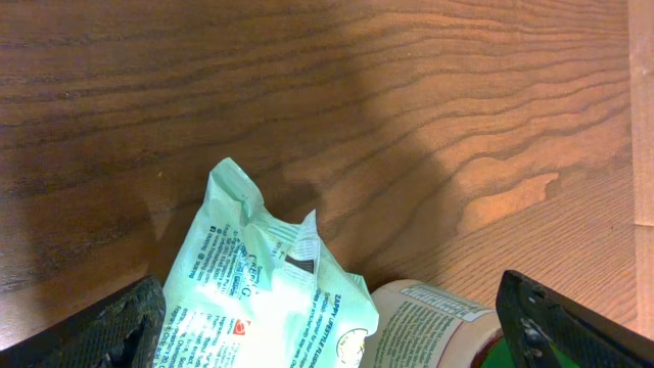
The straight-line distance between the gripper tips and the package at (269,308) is 2 cm.
